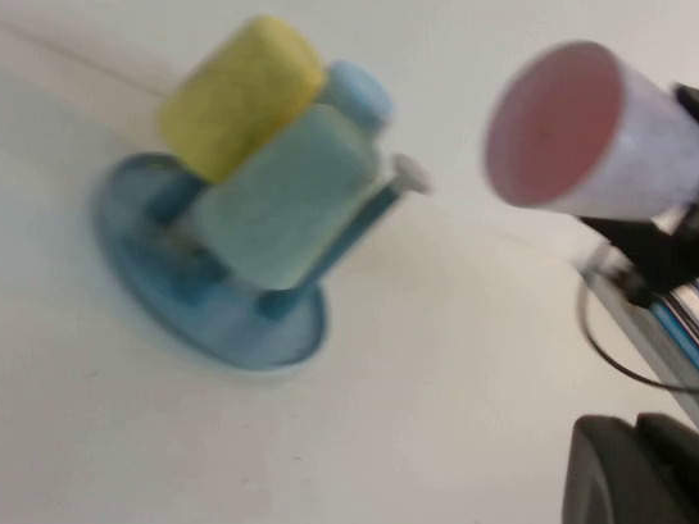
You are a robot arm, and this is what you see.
Relative to the camera, point [517, 478] is deeper than point [39, 447] by 26.5cm.
A straight line from point [517, 478] to the stand located at [145, 233] would be 33.3cm long.
Comparing point [125, 341] with point [309, 411], the nearer to the camera is point [125, 341].
